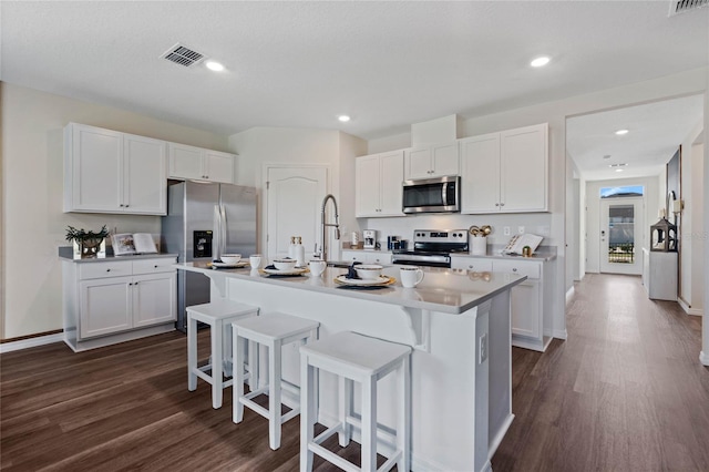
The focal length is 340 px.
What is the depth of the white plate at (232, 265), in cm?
234.8
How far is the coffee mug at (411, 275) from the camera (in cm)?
151.9
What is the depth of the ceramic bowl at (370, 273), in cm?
162.4
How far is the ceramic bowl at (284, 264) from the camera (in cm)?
197.6
